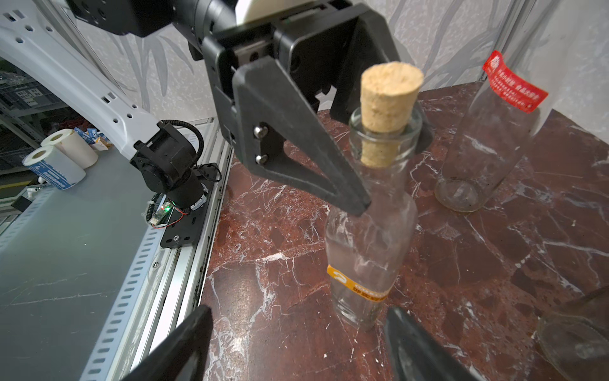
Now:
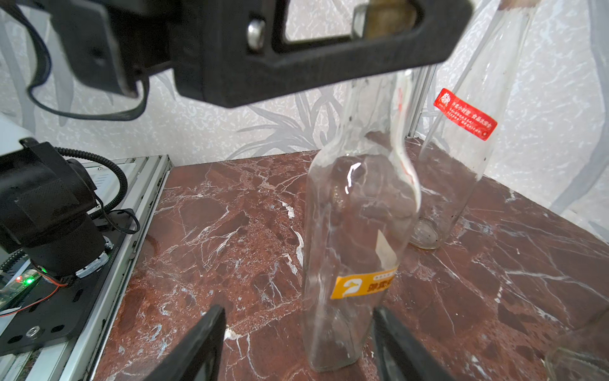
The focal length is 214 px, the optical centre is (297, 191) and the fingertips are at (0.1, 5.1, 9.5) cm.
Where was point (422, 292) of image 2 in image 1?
[440, 248]
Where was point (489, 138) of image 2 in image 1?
[535, 110]
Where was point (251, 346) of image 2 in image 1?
[294, 265]
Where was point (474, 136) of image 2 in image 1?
[516, 108]
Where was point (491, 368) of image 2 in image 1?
[481, 313]
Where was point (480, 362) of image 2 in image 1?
[473, 307]
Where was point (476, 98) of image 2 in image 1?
[525, 67]
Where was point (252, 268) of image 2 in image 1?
[298, 213]
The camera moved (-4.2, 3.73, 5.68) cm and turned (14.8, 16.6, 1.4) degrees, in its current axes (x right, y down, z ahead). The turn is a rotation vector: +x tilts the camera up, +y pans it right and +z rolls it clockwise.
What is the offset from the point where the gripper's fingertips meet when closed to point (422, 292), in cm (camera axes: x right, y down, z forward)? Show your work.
Match in image 1: (440, 248)
Lens distortion: small
Corrected for the turn = (440, 248) rotated by (-14.8, -16.6, -1.4) degrees = (374, 297)
Disparity in x = 374 - 422 = -48 px
Pixels from centre = 374 - 297 = 77 px
Depth = (focal length * move right - pixels from centre * move ahead) / disparity = (214 * (-4.2) - 77 * 5.68) / (-48) = (-898.8 - 437.36) / (-48) = -1336.16 / (-48) = 27.8 cm
Right of the camera ≈ 16.2 cm
Down from the camera ≈ 12.2 cm
Offset = (right, down, depth) - fingertips = (16.2, 12.2, 27.8) - (0.1, 5.1, 9.5) = (16.1, 7.1, 18.3) cm
Between the fingers? no
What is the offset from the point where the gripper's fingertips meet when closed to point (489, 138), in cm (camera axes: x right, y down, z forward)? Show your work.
Match in image 1: (535, 110)
Lens distortion: small
Corrected for the turn = (535, 110) rotated by (-14.8, -16.6, -1.4) degrees = (419, 176)
Disparity in x = 419 - 489 = -70 px
Pixels from centre = 419 - 297 = 122 px
Depth = (focal length * move right - pixels from centre * move ahead) / disparity = (214 * (-4.2) - 122 * 5.68) / (-70) = (-898.8 - 692.96) / (-70) = -1591.76 / (-70) = 22.7 cm
Right of the camera ≈ 20.4 cm
Down from the camera ≈ -5.3 cm
Offset = (right, down, depth) - fingertips = (20.4, -5.3, 22.7) - (0.1, 5.1, 9.5) = (20.3, -10.4, 13.2) cm
Between the fingers? no
